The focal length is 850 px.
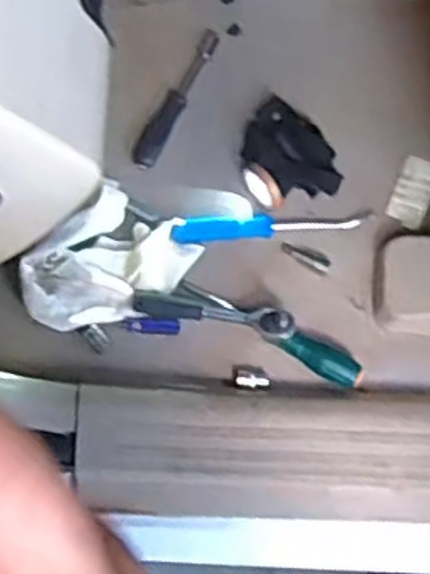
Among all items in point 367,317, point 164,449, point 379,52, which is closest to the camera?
point 164,449

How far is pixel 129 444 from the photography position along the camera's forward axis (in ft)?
2.48

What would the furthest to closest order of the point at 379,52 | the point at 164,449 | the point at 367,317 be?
the point at 379,52 > the point at 367,317 > the point at 164,449

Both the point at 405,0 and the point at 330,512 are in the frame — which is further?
the point at 405,0

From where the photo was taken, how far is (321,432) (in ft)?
2.58

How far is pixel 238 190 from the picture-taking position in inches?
34.61

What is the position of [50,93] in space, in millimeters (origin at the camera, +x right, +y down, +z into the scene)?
(-43, -50, 215)

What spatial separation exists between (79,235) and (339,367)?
27.9 cm

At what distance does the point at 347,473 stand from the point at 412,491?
0.06m

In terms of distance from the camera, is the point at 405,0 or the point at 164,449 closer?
the point at 164,449

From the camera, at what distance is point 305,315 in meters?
0.85

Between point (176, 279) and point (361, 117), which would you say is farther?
point (361, 117)

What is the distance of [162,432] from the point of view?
2.522 ft

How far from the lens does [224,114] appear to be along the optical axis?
90.0 cm

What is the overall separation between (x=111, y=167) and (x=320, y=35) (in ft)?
0.93

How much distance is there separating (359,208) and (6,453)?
27.31 inches

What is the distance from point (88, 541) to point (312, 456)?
0.57 meters

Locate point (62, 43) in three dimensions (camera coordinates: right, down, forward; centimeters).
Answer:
(-4.1, -6.6, 22.3)

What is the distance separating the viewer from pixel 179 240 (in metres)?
0.84

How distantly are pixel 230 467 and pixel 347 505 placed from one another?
0.12 meters

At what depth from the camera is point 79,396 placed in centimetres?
77.0

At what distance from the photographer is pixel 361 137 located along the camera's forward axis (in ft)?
2.98

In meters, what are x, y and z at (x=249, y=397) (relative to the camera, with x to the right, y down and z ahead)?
(0.031, 0.103, 0.799)
